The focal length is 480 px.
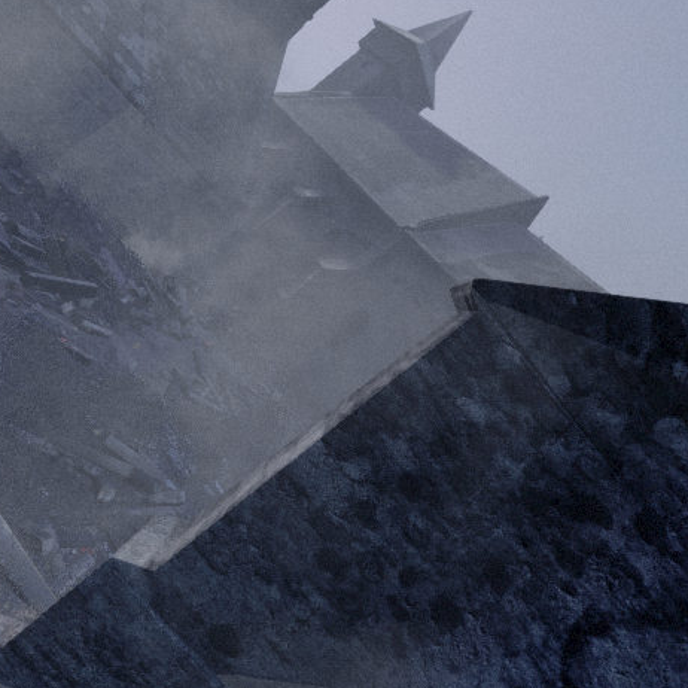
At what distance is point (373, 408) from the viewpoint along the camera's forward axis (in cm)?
257

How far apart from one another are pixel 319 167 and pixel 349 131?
349 cm

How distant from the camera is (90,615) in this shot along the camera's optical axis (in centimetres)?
270

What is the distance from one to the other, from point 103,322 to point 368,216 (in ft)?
41.7

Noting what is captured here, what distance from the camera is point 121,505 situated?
579 centimetres

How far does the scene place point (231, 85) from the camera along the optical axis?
16.4 meters

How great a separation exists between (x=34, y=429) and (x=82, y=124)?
10.5m

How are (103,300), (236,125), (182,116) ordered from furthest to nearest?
(236,125)
(182,116)
(103,300)

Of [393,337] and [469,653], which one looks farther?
[393,337]

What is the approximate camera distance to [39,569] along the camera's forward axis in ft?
15.1

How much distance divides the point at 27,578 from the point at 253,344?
12.8 meters

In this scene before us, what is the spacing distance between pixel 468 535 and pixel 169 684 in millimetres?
1912

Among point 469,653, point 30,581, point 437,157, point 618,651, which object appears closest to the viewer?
point 618,651

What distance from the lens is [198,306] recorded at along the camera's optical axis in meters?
14.4

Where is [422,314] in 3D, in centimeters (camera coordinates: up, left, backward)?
(104, -279, -1696)

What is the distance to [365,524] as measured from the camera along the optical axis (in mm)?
2615

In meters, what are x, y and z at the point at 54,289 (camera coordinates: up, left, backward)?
(0.92, 4.92, -8.14)

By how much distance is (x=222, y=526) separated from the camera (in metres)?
2.64

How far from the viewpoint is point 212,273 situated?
1844cm

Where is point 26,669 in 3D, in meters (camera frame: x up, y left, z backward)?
(-1.88, 1.83, -2.75)

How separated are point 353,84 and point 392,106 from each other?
105 inches

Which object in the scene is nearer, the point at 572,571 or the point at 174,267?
the point at 572,571

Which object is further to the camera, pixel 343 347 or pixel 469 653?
pixel 343 347
